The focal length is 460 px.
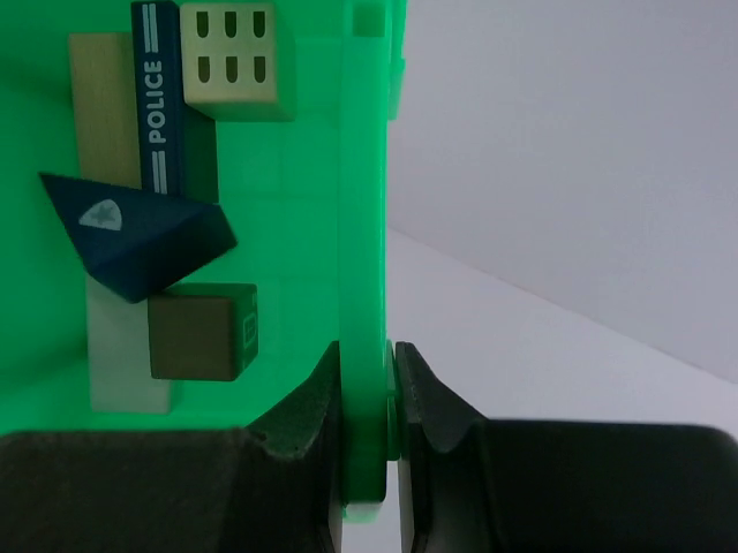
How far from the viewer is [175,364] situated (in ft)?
0.631

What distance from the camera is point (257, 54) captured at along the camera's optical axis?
0.179 meters

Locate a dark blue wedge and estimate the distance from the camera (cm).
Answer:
(133, 236), 17.9 cm

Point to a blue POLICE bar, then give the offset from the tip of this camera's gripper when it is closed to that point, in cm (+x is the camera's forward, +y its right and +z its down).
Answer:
[156, 93], offset (3.3, -8.9, -9.5)

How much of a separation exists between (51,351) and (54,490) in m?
0.198

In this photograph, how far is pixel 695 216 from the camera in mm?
394

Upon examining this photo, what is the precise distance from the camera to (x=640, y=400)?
460 mm

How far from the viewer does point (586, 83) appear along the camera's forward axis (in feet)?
1.266

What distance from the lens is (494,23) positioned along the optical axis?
0.387 m

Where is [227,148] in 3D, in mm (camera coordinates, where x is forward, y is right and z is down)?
(216, -72, -65)

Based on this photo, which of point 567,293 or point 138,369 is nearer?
point 138,369

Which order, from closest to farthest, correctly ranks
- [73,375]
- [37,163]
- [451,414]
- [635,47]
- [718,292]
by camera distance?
1. [451,414]
2. [37,163]
3. [73,375]
4. [635,47]
5. [718,292]

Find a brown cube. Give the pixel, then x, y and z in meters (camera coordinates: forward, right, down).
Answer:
(198,334), at (0.192, -0.076, 0.022)

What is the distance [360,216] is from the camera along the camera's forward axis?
10.4 centimetres

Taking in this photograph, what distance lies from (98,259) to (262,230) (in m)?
0.070

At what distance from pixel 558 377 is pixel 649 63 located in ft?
0.973

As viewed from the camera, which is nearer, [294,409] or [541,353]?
[294,409]

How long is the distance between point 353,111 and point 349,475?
0.275 feet

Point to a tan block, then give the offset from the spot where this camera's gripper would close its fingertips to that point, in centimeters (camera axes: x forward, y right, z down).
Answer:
(105, 97), offset (3.4, -11.1, -9.4)

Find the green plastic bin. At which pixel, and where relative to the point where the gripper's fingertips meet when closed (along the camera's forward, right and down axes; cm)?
[367,173], offset (-4.6, -0.1, -4.3)

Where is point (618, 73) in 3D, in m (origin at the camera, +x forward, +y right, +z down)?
(0.376, 0.201, -0.177)

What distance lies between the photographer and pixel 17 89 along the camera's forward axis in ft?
0.543

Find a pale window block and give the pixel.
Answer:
(236, 59)
